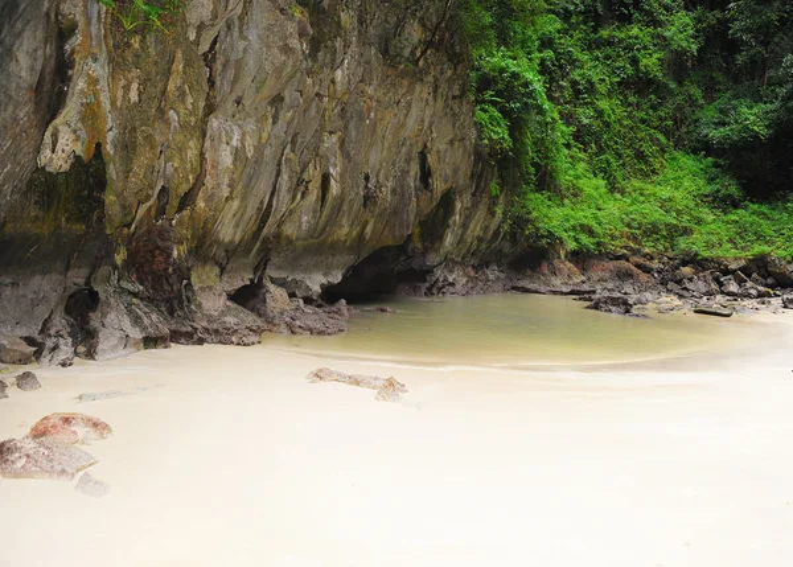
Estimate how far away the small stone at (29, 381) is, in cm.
507.4
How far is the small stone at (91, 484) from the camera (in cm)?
321.9
